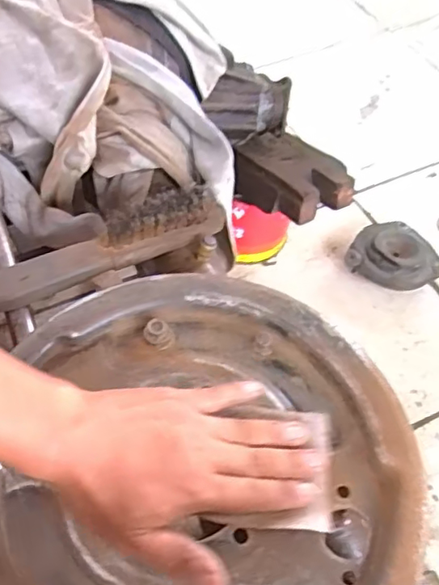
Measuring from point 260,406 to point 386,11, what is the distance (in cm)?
118.4

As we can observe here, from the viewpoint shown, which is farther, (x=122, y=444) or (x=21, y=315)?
(x=21, y=315)

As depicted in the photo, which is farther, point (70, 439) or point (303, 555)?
point (303, 555)

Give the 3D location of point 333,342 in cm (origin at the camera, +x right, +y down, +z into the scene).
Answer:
(8.0, 3.6, 41.7)

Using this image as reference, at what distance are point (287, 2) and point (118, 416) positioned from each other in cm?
121.3

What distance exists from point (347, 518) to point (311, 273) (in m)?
0.576

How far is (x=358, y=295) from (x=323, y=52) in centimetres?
59.3

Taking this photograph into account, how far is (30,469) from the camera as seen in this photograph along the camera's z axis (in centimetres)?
30.2

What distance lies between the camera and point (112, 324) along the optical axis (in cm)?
43.6

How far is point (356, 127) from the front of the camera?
111.0cm

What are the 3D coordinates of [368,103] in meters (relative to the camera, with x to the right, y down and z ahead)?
(0.283, -0.362, 1.150)

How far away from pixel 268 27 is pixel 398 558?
46.21 inches

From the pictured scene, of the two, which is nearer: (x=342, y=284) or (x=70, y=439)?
(x=70, y=439)

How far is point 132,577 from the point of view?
1.114 ft

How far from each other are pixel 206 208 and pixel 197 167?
81 mm

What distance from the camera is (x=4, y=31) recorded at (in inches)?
21.12

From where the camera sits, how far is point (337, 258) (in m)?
0.953

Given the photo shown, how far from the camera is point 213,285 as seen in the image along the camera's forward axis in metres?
0.445

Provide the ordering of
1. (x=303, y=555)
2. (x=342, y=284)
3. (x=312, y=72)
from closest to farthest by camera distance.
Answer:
(x=303, y=555), (x=342, y=284), (x=312, y=72)

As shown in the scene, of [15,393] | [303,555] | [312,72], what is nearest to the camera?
[15,393]

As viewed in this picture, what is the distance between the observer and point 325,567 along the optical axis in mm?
343

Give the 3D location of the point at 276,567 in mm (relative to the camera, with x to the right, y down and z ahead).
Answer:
(34, 166, 343)

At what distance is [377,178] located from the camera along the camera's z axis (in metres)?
1.053
